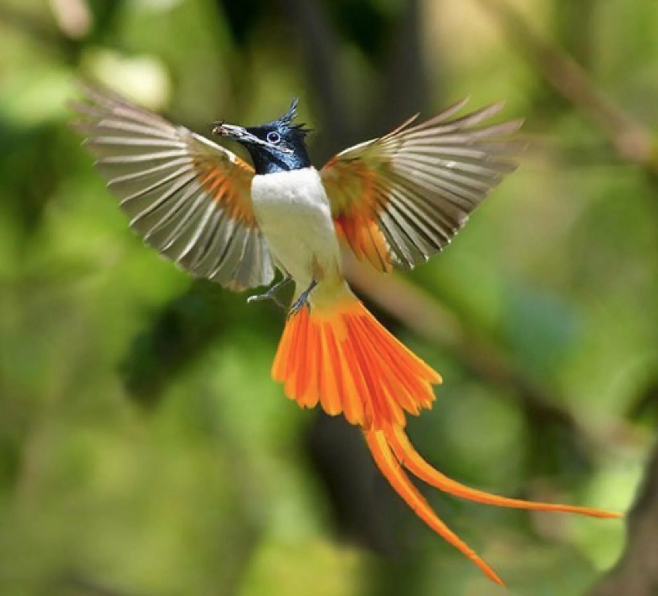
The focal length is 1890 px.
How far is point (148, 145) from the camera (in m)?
1.039
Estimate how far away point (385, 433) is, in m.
1.009
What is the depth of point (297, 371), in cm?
105.1
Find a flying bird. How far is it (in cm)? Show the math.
Position in the image: (306, 247)
Edges: (85, 85), (618, 516)
Size in pixels = √((618 - 85)² + (516 - 85)²) = 685 px
True size ≈ 37.0 cm
Distance from the camera = focal length · true size / size in pixels = 1890 · 37.0 / 685 = 102.1 cm
